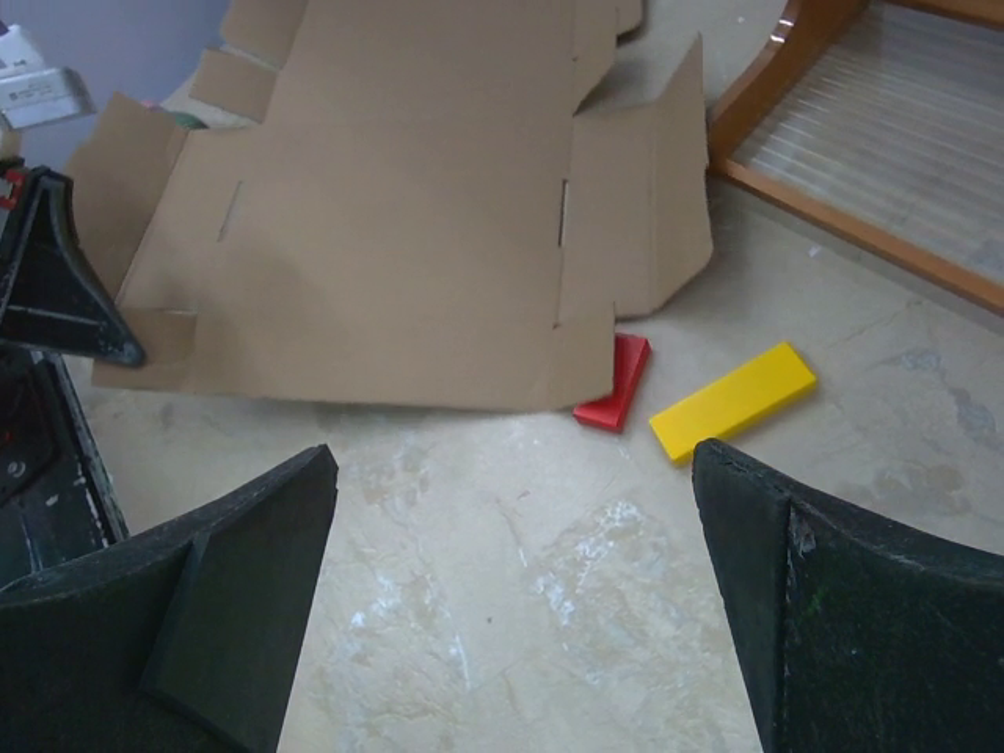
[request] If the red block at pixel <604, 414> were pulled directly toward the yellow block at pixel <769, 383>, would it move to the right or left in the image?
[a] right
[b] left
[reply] a
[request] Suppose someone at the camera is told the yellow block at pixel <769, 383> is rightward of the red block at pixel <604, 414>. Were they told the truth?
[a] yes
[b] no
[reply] a
